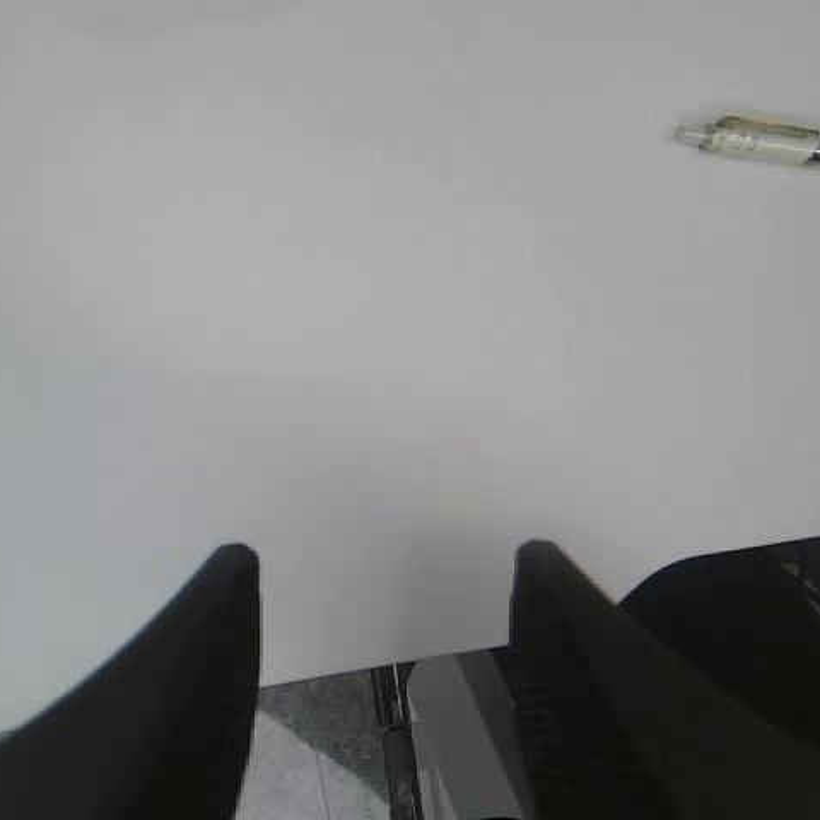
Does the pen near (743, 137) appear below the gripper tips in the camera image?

No.

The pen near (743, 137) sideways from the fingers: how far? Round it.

Right by 0.15 metres.

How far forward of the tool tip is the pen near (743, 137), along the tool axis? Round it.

0.25 metres.

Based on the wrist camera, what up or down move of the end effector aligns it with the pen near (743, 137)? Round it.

Up by 0.04 metres.

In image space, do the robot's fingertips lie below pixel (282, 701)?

No.

